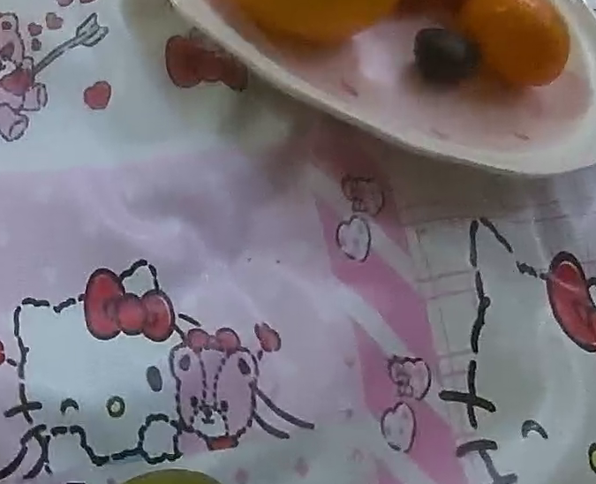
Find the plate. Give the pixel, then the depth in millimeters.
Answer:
(588,91), 201 millimeters

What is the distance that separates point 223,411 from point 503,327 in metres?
0.09

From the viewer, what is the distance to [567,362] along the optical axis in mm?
164

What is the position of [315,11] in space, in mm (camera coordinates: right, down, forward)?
(9, -73, 164)

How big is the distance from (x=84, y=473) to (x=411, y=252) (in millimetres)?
112

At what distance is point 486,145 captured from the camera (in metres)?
0.18

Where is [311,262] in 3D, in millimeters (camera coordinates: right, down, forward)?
(4, 6, 155)

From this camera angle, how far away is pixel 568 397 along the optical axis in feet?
0.52

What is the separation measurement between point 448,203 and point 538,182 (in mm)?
45

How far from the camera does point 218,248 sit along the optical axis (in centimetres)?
14.8

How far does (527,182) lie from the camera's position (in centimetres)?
18.8

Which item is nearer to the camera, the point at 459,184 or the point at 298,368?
the point at 298,368

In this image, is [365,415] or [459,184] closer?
[365,415]

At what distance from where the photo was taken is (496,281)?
16.9cm

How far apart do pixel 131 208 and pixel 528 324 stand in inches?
5.02

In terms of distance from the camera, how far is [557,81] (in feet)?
0.70

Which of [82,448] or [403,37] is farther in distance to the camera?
[403,37]

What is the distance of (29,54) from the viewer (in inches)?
6.05
